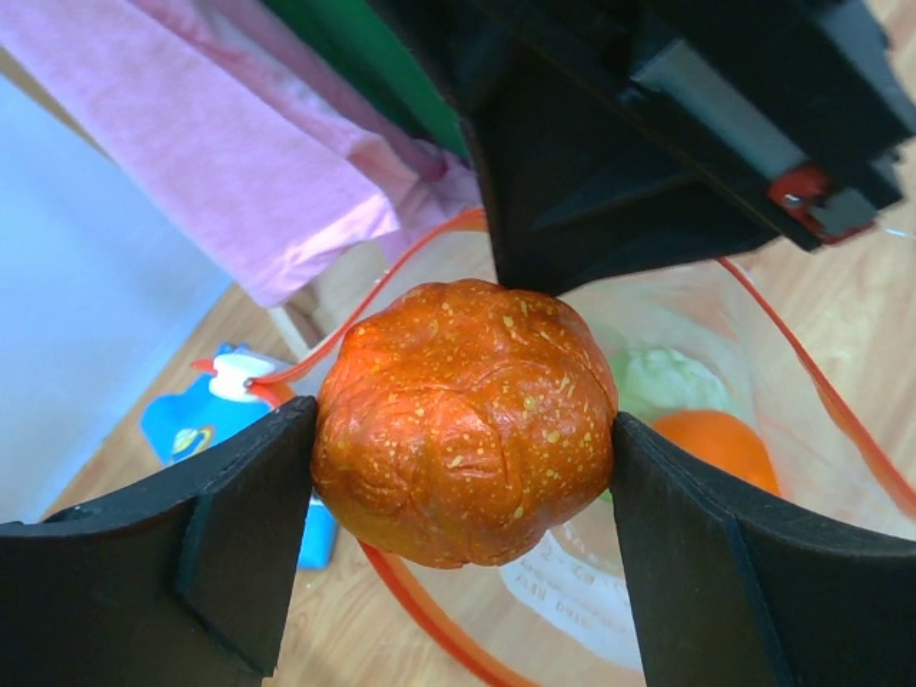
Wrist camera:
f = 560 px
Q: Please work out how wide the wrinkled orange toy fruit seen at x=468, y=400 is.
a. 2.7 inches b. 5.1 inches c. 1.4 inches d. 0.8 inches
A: a
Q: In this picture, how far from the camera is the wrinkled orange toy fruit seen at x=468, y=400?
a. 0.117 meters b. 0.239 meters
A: a
